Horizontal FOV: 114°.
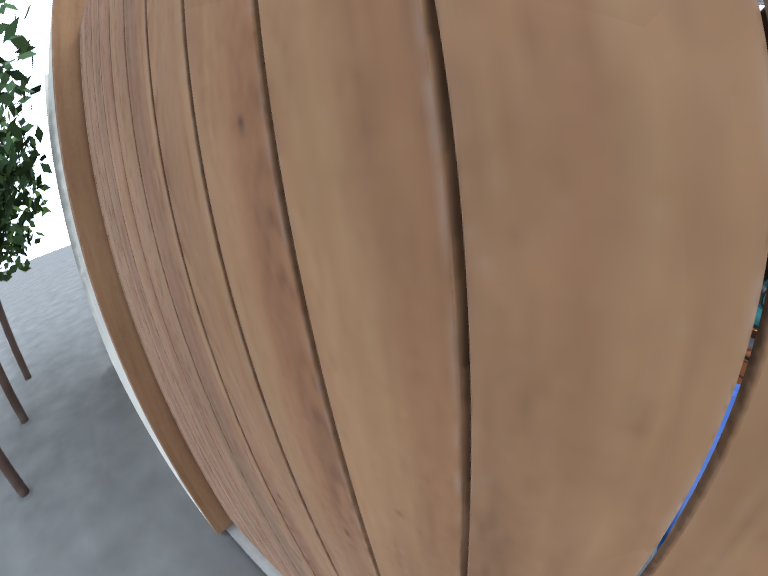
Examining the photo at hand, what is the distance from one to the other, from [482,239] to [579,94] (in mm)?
69

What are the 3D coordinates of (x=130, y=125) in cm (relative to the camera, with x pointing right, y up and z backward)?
(-37.7, 24.1, -45.1)

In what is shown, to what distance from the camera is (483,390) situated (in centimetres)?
17.9

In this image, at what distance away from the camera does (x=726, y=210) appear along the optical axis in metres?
0.08

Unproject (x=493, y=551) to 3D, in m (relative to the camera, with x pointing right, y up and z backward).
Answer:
(0.077, -0.186, -0.220)

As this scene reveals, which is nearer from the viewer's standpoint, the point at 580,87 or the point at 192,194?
the point at 580,87

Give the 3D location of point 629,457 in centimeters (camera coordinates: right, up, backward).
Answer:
(10.7, -7.4, -13.3)

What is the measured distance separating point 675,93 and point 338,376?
0.820 ft

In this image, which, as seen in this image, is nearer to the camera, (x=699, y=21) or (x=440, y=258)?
(x=699, y=21)

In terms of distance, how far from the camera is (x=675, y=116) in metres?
0.09

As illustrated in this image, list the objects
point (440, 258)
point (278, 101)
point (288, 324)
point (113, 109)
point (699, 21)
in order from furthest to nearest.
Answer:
point (113, 109) → point (288, 324) → point (278, 101) → point (440, 258) → point (699, 21)

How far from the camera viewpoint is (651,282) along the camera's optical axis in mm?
110

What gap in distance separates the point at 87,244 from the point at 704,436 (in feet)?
4.22

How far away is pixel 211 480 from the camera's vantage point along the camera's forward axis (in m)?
1.15

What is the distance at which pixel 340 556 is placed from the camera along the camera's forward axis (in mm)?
463

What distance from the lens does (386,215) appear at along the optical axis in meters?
0.18

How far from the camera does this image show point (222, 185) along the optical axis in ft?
0.95

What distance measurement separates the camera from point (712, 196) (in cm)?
8.6

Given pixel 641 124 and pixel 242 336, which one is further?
pixel 242 336

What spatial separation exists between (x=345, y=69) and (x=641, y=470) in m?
0.23

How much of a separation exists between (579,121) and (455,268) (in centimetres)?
8.4

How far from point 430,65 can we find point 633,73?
0.263ft

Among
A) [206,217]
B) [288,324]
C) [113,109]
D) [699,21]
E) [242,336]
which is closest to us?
[699,21]
